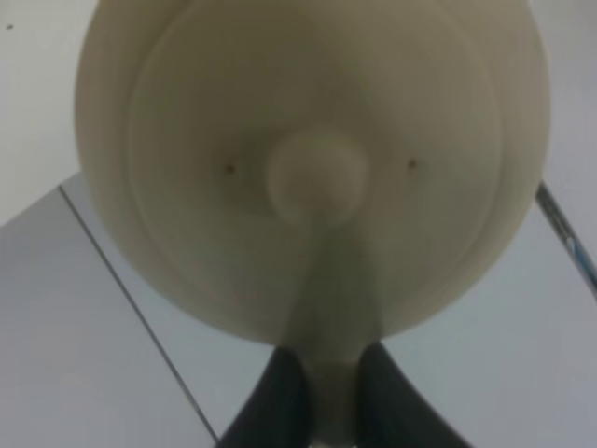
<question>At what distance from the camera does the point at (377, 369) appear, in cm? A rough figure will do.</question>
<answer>10 centimeters</answer>
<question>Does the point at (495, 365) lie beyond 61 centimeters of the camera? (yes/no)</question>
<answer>No</answer>
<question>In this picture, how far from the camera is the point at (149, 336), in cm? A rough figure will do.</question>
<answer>61 centimeters</answer>
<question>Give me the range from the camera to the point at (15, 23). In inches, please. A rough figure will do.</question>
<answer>9 inches</answer>
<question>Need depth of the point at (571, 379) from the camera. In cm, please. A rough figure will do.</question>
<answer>46 centimeters</answer>
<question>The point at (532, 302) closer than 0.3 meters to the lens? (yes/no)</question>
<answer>No</answer>
